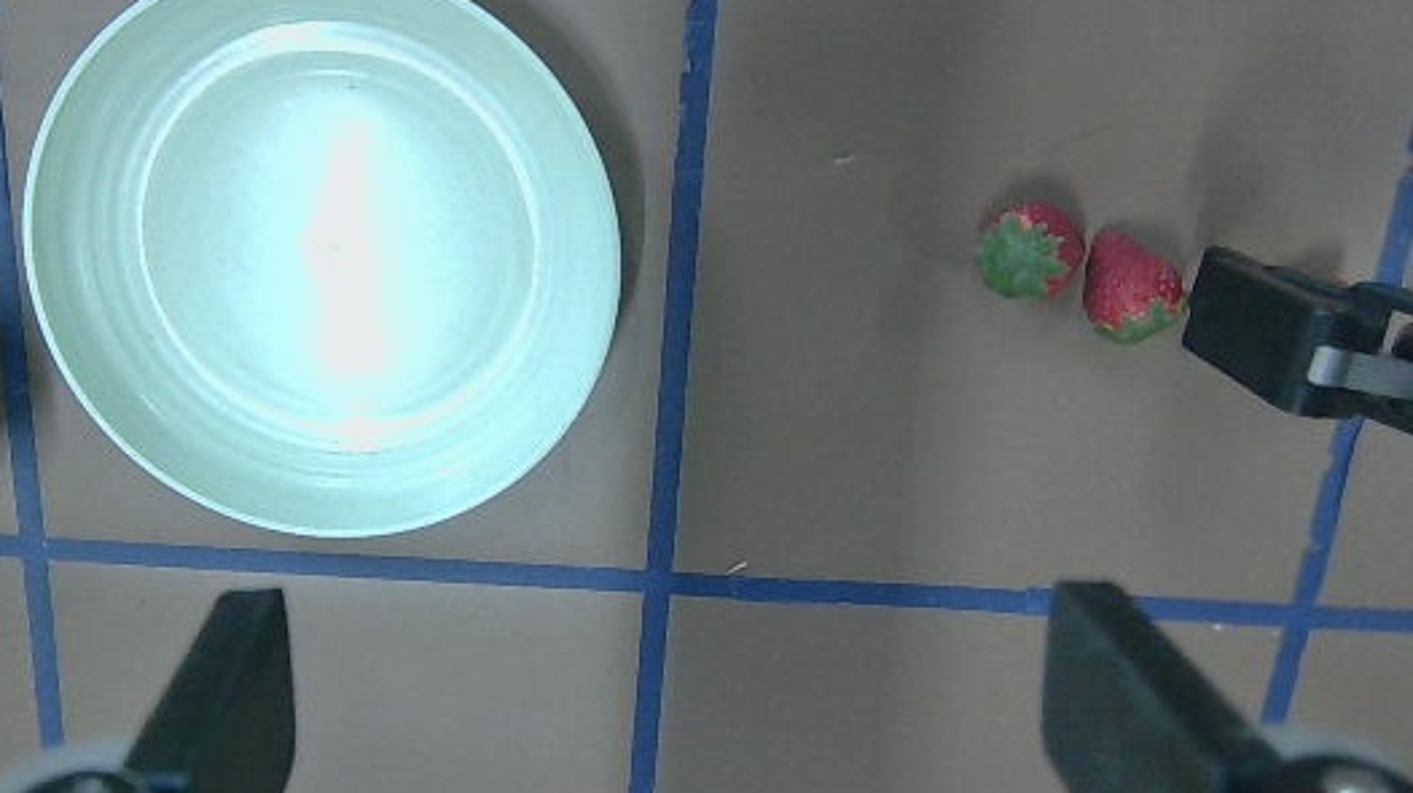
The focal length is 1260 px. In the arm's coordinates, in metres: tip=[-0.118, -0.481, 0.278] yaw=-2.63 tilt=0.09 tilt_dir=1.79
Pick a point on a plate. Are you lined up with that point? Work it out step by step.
Plate: at (323, 227)
Spot straight below the gripper: (648, 181)
Error right in the image: about -0.110 m
Error up in the image: about -0.013 m
Image right, in the arm's axes = (cos(yaw), sin(yaw)) = (cos(-2.63), sin(-2.63)) = (-0.872, -0.490)
Image up, in the arm's axes = (-sin(yaw), cos(yaw)) = (0.490, -0.872)
Move = error right * image right + error up * image up = -0.110 * (-0.872, -0.490) + (-0.013) * (0.490, -0.872) = (0.090, 0.065) m
Goal = tip + move = (-0.118, -0.481) + (0.090, 0.065) = (-0.028, -0.416) m
Length of the move = sqrt(0.090^2 + 0.065^2) = 0.111 m
Lined up (within 0.02 m)? 0.111 >= 0.02, so no
